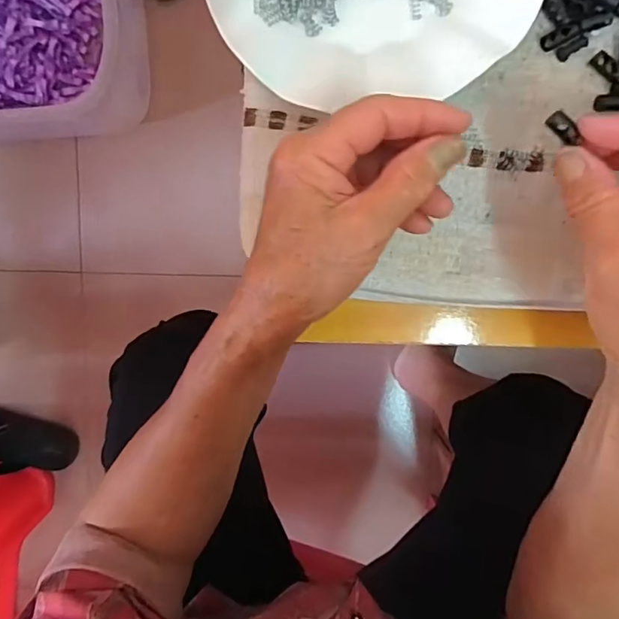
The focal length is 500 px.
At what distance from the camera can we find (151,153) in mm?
792

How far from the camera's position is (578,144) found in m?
0.254

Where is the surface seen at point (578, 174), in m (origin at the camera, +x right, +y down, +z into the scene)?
(0.127, -0.065, 0.254)

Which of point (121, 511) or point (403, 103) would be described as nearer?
point (403, 103)

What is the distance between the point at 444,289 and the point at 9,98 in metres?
0.739

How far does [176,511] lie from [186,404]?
8.3 cm

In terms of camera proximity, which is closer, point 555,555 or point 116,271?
point 555,555

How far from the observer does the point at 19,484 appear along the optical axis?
0.784 metres

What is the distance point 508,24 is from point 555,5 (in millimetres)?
37

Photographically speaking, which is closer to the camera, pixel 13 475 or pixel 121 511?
pixel 121 511

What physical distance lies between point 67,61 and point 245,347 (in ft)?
2.306

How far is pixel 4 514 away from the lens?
2.423 ft

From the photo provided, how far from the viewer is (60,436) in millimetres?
829

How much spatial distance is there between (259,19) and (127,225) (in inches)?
23.73

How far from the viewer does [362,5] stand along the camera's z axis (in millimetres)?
291

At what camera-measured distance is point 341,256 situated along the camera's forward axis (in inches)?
8.86

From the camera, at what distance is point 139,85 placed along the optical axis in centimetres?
73.0

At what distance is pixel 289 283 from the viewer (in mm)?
228

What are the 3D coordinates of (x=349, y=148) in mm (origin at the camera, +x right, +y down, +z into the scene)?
(17, -73, 228)

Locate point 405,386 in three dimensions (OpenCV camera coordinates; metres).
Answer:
(0.146, 0.121, 0.812)

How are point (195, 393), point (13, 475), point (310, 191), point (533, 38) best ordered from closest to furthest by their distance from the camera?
point (310, 191) → point (195, 393) → point (533, 38) → point (13, 475)

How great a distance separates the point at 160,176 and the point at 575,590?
75.4 cm

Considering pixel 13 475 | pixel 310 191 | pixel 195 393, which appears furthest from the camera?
pixel 13 475
